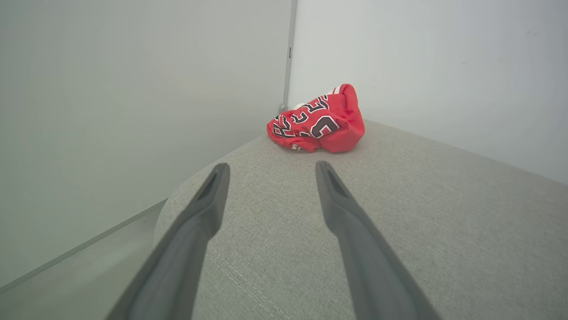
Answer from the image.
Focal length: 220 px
the garment width (real) (cm) ... 9.2
the garment length estimate (cm) ... 15.2
camera-to-garment distance (cm) ... 35.8
